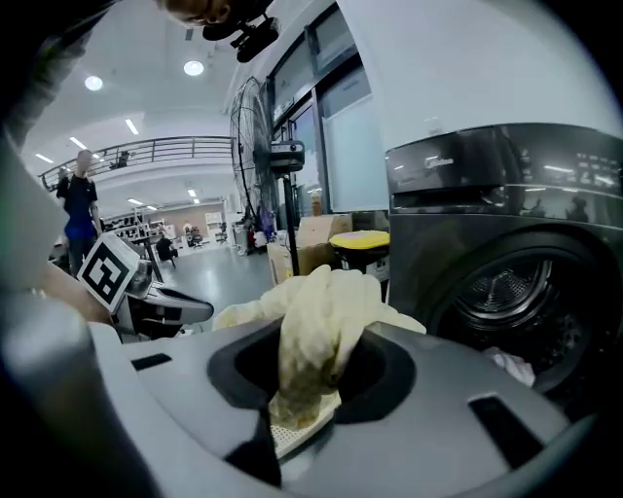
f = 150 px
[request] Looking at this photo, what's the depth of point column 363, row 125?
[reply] 1.27 meters
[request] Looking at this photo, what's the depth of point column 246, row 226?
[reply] 3.33 meters
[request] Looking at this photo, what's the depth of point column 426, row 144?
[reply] 0.18 meters
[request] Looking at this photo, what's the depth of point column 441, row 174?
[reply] 0.18 meters
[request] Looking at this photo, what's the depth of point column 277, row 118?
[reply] 2.27 meters
